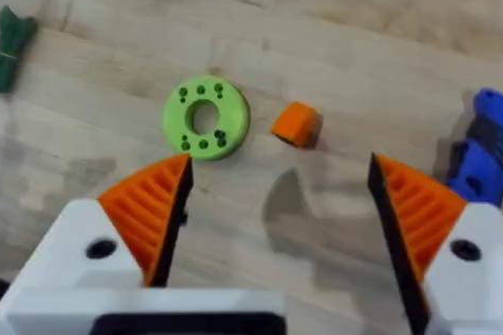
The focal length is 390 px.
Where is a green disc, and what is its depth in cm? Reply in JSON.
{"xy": [205, 89], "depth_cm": 41.1}
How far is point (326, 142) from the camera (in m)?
0.40
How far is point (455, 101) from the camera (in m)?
0.38
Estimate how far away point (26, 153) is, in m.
0.45
